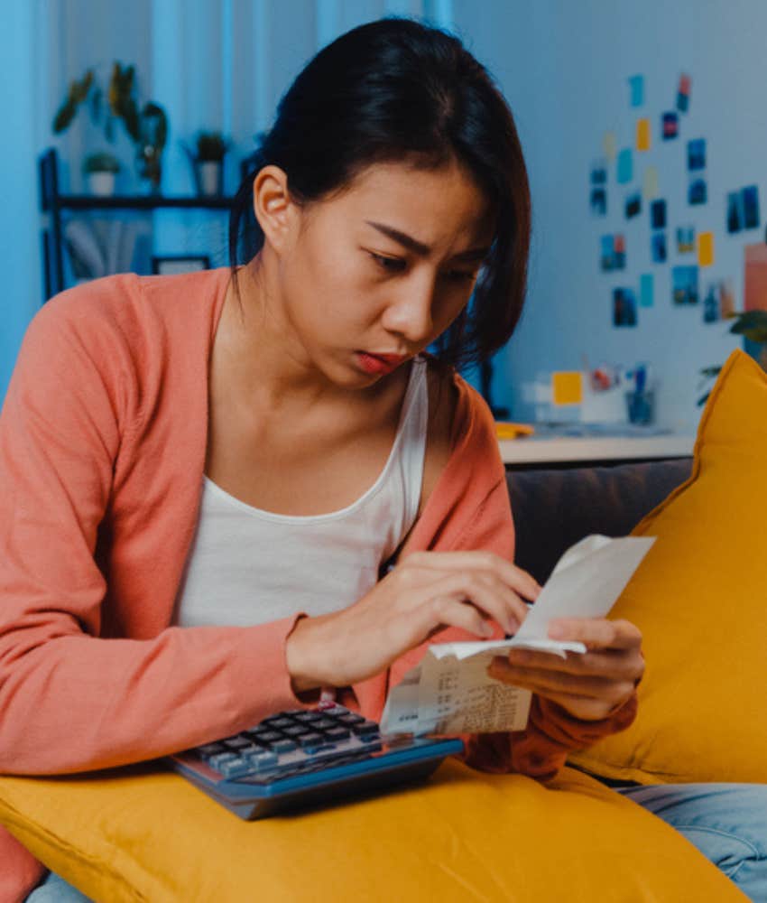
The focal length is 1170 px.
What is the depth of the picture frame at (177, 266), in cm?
337.7
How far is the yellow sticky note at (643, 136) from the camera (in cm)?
299.8
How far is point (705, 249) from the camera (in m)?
2.750
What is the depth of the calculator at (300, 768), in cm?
74.4
